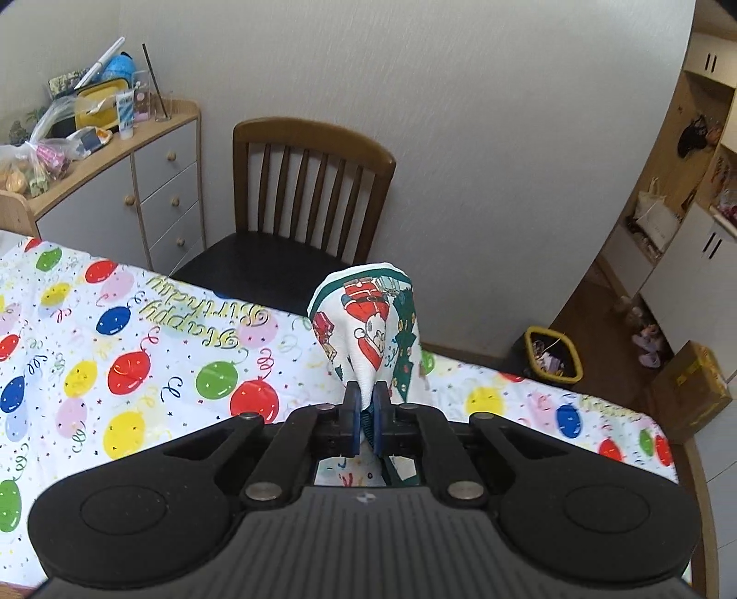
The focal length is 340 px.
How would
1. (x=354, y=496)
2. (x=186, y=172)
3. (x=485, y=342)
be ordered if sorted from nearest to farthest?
1. (x=354, y=496)
2. (x=186, y=172)
3. (x=485, y=342)

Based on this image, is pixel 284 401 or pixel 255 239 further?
pixel 255 239

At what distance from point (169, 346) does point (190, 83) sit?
0.849m

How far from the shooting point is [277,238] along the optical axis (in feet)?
3.248

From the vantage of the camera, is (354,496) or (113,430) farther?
(113,430)

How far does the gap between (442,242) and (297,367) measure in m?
0.799

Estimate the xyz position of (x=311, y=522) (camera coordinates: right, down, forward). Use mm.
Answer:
(-9, 37, 51)

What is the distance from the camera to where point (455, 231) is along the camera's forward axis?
0.977 m

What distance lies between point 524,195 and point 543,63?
15.18 inches

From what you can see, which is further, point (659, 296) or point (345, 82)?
point (659, 296)

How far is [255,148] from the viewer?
852 millimetres

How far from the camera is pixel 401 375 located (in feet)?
0.577

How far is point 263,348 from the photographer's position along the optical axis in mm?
316

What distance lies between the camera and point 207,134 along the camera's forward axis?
0.837 metres

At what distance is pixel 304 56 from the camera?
681mm

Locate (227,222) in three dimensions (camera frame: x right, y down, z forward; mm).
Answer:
(-448, -275, 1041)

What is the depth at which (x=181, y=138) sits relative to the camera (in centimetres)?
74.8

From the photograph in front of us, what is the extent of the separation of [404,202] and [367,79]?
36.2 cm

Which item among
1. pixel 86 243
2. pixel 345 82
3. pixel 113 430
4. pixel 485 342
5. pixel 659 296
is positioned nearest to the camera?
pixel 113 430

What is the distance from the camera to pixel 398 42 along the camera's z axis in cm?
64.0

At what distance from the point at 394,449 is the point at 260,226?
99.8 cm

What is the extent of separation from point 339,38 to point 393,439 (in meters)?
0.880

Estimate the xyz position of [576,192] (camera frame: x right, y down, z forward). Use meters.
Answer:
(0.617, -0.334, 0.827)
